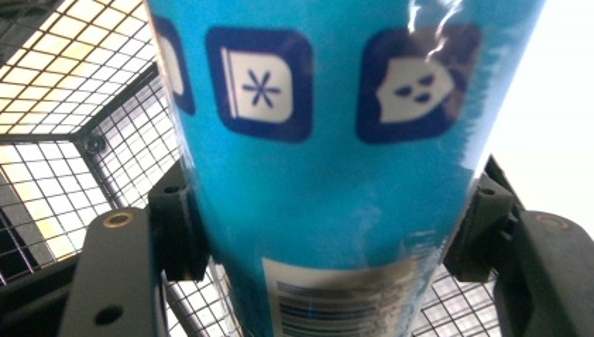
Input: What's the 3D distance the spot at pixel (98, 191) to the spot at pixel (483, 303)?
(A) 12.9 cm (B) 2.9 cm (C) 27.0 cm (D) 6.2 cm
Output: (C)
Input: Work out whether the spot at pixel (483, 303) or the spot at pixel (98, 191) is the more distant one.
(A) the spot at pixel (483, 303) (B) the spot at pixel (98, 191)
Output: (B)
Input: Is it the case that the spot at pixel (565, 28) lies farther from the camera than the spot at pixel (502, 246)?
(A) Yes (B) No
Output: (A)
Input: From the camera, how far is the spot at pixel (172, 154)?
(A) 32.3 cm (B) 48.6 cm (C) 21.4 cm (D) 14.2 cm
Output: (C)
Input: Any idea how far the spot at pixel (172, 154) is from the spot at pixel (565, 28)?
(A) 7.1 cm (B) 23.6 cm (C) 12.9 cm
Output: (B)
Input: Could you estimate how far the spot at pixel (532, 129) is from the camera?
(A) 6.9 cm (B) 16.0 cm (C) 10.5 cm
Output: (B)
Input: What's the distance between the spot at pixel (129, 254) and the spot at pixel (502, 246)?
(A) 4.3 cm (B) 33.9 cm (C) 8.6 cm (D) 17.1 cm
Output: (C)
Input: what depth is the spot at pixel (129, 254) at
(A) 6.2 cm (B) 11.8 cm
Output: (A)
